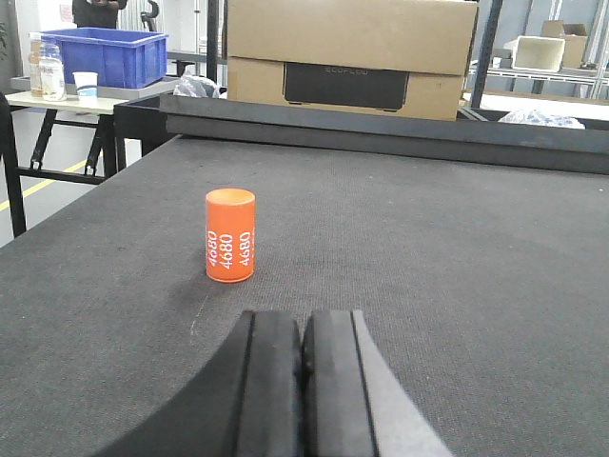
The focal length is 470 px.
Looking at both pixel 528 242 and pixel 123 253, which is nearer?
pixel 123 253

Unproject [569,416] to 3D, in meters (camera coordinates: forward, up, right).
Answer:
(0.323, -0.142, 0.187)

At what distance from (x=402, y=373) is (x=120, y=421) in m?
0.19

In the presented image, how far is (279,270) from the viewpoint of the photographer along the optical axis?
0.47m

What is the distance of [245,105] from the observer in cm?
91.4

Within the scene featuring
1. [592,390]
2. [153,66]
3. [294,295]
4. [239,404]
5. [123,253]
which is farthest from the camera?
[153,66]

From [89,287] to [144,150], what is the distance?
99.1cm

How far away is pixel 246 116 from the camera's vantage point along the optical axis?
92.3 centimetres

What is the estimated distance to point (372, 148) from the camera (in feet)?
3.06

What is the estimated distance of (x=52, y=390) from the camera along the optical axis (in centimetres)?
30.6

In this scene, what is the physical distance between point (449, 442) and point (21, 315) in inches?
12.96

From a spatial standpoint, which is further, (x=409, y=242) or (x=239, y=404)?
(x=409, y=242)

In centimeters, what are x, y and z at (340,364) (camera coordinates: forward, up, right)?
(8.9, -2.9, 0.9)

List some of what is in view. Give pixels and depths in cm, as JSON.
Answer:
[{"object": "orange cylinder", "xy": [231, 236], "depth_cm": 42.6}, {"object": "cardboard box", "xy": [352, 57], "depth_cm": 89.3}, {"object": "blue crate", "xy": [105, 55], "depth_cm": 145.7}]

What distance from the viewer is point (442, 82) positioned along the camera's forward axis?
91.2 centimetres

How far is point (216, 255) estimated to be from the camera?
43.4 cm

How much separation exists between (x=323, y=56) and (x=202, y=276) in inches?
23.04

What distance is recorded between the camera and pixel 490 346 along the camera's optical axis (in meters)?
0.39
